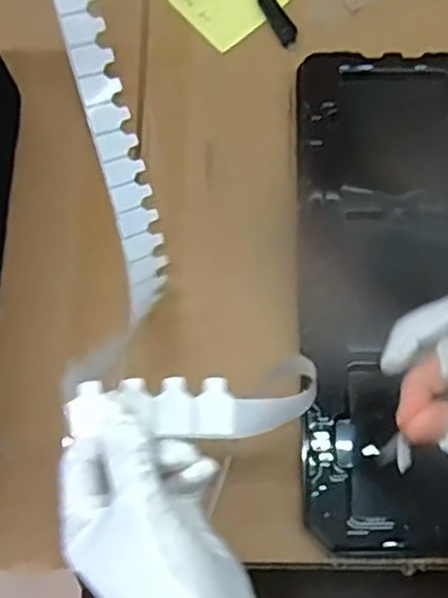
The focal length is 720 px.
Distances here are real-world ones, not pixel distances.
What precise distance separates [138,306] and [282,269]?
9.9 centimetres

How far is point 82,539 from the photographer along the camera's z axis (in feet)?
1.110

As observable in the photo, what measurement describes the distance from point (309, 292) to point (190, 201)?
107 millimetres

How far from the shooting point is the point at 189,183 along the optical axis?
1.708 ft

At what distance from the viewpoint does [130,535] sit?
1.062 feet

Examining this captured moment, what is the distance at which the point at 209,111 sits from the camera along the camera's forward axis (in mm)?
535

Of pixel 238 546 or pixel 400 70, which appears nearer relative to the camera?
pixel 238 546

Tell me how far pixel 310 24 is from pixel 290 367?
0.264m

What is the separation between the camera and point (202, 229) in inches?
20.03

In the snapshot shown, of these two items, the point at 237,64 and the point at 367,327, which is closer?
the point at 367,327

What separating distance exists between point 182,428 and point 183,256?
0.173 metres

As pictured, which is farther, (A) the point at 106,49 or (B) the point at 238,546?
(A) the point at 106,49

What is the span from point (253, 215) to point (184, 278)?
64 mm

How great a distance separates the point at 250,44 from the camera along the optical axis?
1.809 feet

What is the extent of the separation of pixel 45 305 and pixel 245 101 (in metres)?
0.202

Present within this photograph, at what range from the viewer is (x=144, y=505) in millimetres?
324

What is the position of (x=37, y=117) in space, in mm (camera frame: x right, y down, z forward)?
(-136, -132, 554)

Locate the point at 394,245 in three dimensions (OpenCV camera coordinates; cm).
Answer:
(11.5, -3.6, 48.3)

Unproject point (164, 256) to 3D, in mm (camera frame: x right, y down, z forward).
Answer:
(-40, -28, 499)

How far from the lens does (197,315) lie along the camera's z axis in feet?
1.613

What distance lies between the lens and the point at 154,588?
1.031ft
